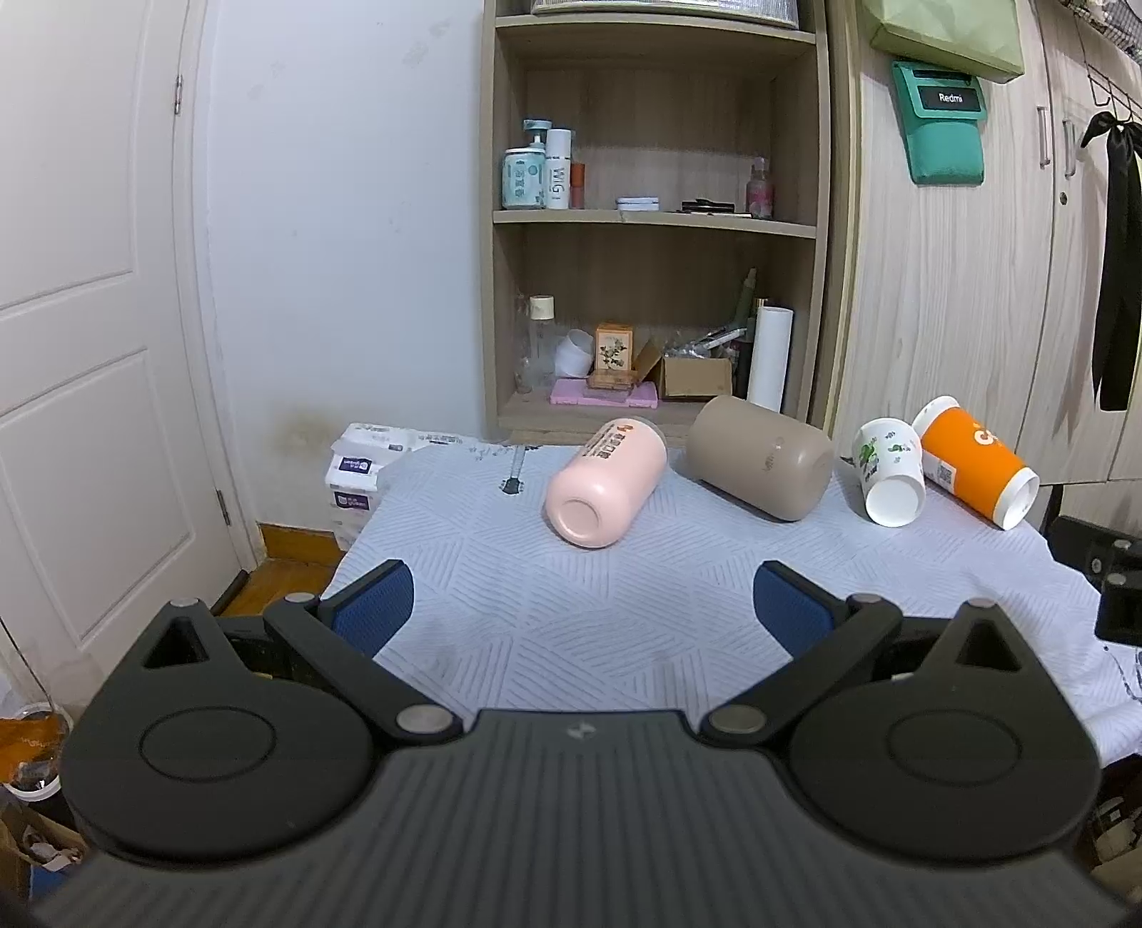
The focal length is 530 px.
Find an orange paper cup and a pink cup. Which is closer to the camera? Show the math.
Orange paper cup: pixel (975, 461), depth ≈ 38.5 cm
Pink cup: pixel (604, 482), depth ≈ 34.0 cm
Compare the depths: 34.0 < 38.5
Closer to the camera: pink cup
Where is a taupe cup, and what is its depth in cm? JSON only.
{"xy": [764, 457], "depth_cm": 37.1}
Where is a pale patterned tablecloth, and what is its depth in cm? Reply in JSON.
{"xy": [572, 629], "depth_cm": 28.2}
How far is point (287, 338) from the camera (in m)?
1.15
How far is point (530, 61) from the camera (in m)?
0.75
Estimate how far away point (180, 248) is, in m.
0.97
